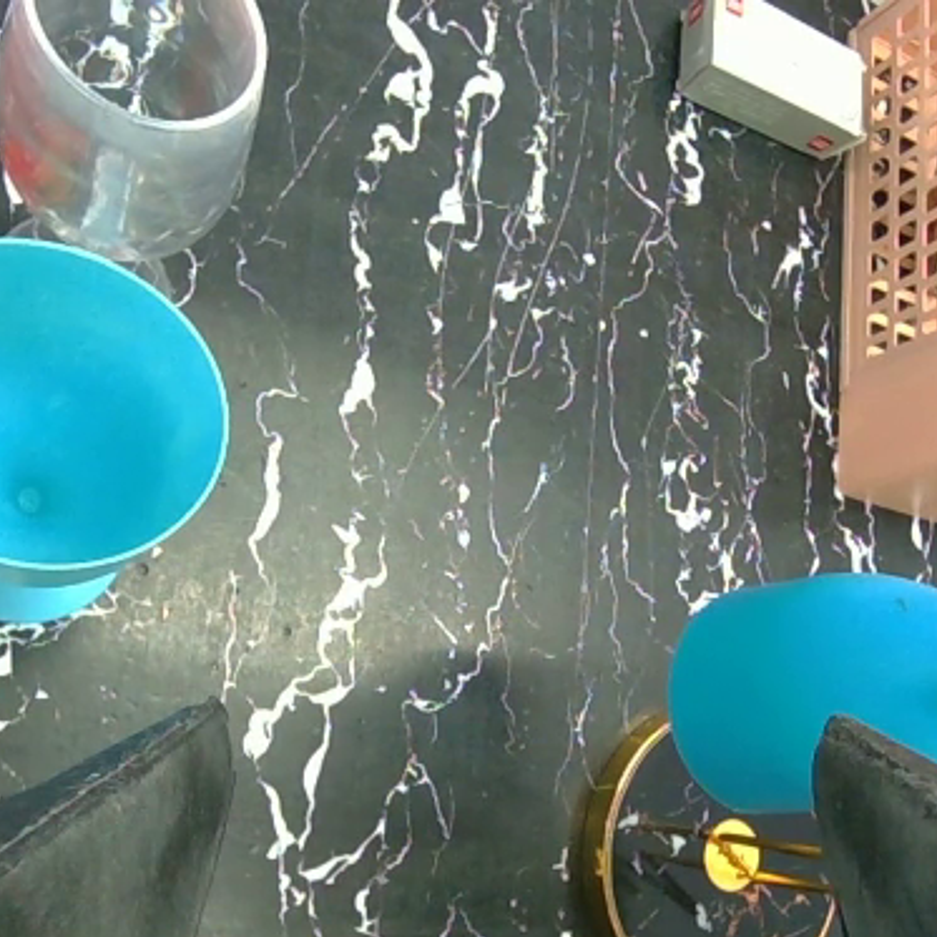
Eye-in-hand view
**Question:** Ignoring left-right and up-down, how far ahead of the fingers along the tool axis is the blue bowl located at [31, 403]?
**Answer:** 15.4 cm.

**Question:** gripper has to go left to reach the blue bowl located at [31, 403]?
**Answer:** yes

